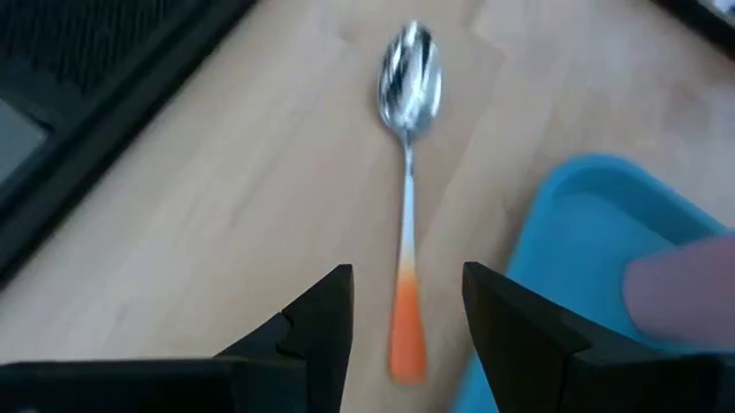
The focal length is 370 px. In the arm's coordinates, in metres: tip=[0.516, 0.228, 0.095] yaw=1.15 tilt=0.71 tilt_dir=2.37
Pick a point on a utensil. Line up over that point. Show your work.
Utensil: at (409, 84)
Going straight down, the gripper lands at: (343, 298)
Gap right in the image ~ 0.031 m
Gap up in the image ~ 0.118 m
Image right, in the arm's axes = (cos(yaw), sin(yaw)) = (cos(1.15), sin(1.15)) = (0.408, 0.913)
Image up, in the arm's axes = (-sin(yaw), cos(yaw)) = (-0.913, 0.408)
Move = gap right * image right + gap up * image up = 0.031 * (0.408, 0.913) + 0.118 * (-0.913, 0.408) = (-0.095, 0.076) m
New position = tip + move = (0.516, 0.228) + (-0.095, 0.076) = (0.421, 0.304) m
Length of the move = sqrt((-0.095)**2 + 0.076**2) = 0.122 m
Lined up to begin with (within 0.02 m)? 0.122 >= 0.02, so no
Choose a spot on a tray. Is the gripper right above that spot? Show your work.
Tray: at (609, 217)
Going straight down, the gripper lands at: (343, 298)
Gap right in the image ~ 0.175 m
Gap up in the image ~ 0.054 m
Image right, in the arm's axes = (cos(yaw), sin(yaw)) = (cos(1.15), sin(1.15)) = (0.408, 0.913)
Image up, in the arm's axes = (-sin(yaw), cos(yaw)) = (-0.913, 0.408)
Move = gap right * image right + gap up * image up = 0.175 * (0.408, 0.913) + 0.054 * (-0.913, 0.408) = (0.022, 0.182) m
New position = tip + move = (0.516, 0.228) + (0.022, 0.182) = (0.538, 0.410) m
Length of the move = sqrt(0.022**2 + 0.182**2) = 0.183 m
Lined up (within 0.02 m)? 0.183 >= 0.02, so no
